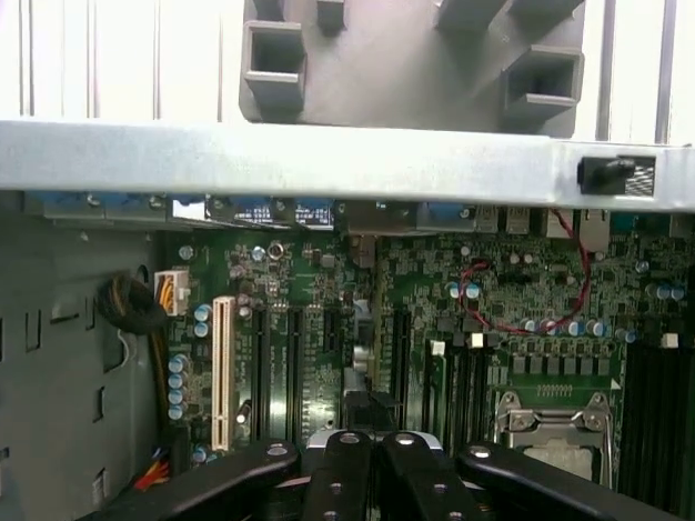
Depth estimate for the spot at (495, 32), please. Report lengths in cm.

27.0

How far away does the spot at (263, 374) sit from the point where this was shot? Report lengths in cm.

25.4

How far is the spot at (160, 48) from me, looking through this camera? Report lengths in cm.

26.9

which is nearer, the spot at (507, 156) or the spot at (646, 262)

spot at (507, 156)

Work out how far the spot at (288, 386) is from the camera's viewpoint. Report lengths in cm.

25.6

For this image, determine the depth of the spot at (380, 280). Report lengths in cm.

25.5

How far does the spot at (495, 32) sit from the spot at (380, 280)? Report lengths in cm.

17.0

